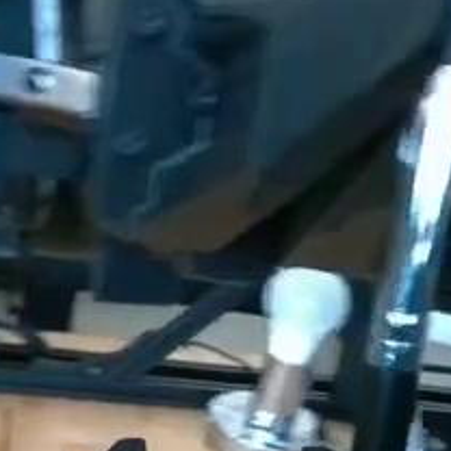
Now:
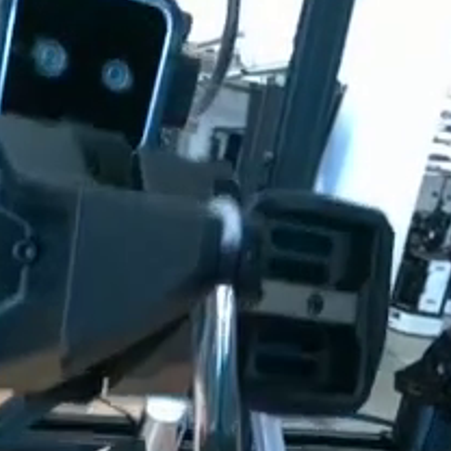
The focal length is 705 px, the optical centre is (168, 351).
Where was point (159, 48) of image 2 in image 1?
moved
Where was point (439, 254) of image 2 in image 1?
out of view
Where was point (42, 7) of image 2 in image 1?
moved
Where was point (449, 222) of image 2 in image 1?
out of view
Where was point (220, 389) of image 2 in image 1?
moved
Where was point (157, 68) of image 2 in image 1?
moved
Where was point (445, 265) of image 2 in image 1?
out of view
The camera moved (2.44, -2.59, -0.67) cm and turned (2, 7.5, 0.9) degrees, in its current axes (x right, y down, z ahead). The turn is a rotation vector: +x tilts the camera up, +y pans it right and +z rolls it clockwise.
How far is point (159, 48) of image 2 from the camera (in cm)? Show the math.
Match in image 1: it moved, so can't triangulate
Depth ≈ 19.1 cm
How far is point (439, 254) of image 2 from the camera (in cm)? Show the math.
Match in image 1: out of view, so can't triangulate
Depth ≈ 495.5 cm
